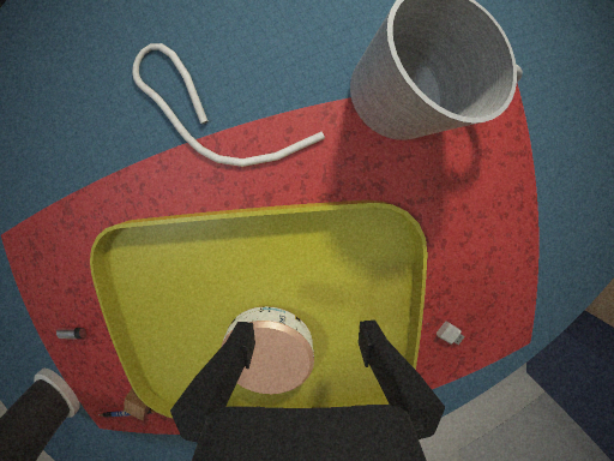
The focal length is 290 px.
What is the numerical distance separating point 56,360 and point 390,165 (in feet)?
1.656

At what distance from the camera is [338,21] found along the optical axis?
209 mm

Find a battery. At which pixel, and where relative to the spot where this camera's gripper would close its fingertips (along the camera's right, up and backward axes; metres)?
[71, 333], offset (-0.286, -0.059, -0.074)

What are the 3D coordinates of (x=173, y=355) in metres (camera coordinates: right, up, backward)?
(-0.145, -0.136, -0.266)

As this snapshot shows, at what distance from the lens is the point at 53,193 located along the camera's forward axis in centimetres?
22.8

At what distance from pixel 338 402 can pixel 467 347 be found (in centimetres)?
16.5

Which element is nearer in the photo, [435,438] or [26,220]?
[26,220]

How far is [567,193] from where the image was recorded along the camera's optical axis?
250 millimetres

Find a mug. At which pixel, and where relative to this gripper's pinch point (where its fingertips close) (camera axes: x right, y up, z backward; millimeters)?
(439,64), offset (114, 208, -24)

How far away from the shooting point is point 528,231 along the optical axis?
10.10 inches

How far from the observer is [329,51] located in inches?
8.49

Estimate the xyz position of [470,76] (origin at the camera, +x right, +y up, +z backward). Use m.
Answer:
(0.123, 0.116, -0.168)

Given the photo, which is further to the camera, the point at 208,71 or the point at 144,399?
the point at 144,399

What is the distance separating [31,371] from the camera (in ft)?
0.916

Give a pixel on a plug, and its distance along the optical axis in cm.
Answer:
(450, 334), 26.6 cm

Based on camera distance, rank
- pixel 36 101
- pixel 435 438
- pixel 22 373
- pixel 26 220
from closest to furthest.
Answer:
pixel 36 101, pixel 26 220, pixel 22 373, pixel 435 438

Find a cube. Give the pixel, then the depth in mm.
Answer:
(134,406), 254 mm

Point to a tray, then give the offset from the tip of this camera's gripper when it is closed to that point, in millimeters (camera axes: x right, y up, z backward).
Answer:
[259, 264], offset (-42, 35, -75)

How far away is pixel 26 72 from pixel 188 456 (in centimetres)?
58.1

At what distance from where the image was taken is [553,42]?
8.26 inches

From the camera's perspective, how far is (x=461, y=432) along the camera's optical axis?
119.4cm

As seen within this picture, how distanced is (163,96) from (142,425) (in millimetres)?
424

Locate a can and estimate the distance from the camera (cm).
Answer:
(276, 351), 22.8 cm
